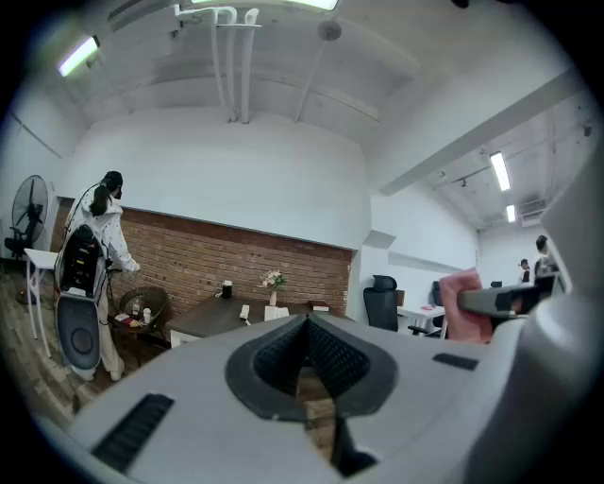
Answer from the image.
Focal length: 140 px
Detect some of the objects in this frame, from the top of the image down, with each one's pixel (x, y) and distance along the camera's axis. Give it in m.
- black cup: [226, 288], 1.144 m
- black office chair: [379, 300], 1.328 m
- white table: [421, 317], 1.256 m

